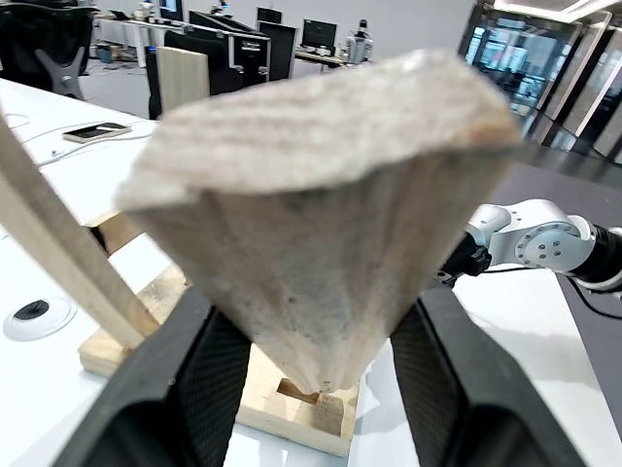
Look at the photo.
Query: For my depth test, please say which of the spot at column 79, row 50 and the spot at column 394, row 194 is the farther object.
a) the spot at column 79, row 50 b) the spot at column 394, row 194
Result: a
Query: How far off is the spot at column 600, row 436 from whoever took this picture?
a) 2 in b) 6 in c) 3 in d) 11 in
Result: d
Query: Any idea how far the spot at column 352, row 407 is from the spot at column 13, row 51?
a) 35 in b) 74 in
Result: b
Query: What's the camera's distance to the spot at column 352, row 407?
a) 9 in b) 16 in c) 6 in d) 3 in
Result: a
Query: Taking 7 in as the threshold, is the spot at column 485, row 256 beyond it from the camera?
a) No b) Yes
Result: b
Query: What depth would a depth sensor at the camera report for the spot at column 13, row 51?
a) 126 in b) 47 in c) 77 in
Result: b
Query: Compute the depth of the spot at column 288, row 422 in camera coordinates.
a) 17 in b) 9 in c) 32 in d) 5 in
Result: b
